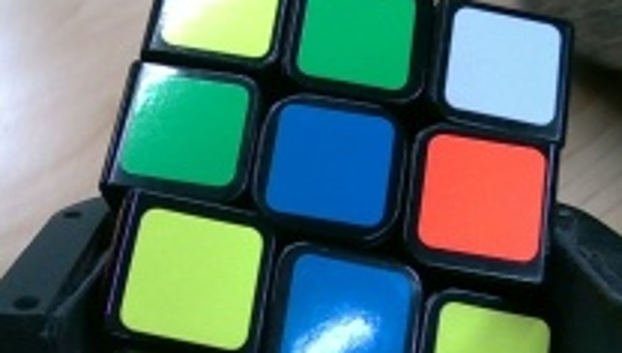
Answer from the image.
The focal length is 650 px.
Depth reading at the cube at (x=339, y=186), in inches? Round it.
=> 3 in
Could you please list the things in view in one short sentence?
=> A scrambled puzzle cube, black gripper parts on either side, and a light wood-like surface are in view.
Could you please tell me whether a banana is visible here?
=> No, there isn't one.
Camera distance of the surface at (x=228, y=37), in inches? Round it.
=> 3 in
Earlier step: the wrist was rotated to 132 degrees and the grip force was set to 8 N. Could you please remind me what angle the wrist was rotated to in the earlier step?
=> 132 degrees
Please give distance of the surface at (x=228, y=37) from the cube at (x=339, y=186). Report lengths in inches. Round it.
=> 1 in
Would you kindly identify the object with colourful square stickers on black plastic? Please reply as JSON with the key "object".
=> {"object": "puzzle cube"}
